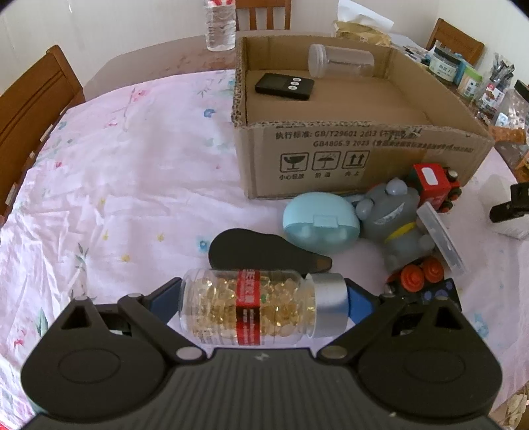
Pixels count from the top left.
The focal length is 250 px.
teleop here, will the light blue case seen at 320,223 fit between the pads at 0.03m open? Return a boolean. False
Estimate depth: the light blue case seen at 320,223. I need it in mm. Roughly 171mm.
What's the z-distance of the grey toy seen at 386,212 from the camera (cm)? Roughly 15.4cm.
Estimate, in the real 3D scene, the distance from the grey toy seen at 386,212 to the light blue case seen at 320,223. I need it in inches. Roughly 1.9in.
